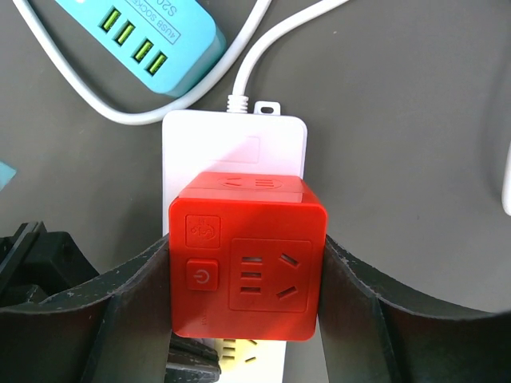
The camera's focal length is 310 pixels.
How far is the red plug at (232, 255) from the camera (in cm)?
11.7
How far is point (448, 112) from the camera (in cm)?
18.7
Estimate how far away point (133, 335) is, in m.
0.083
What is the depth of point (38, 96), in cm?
19.8
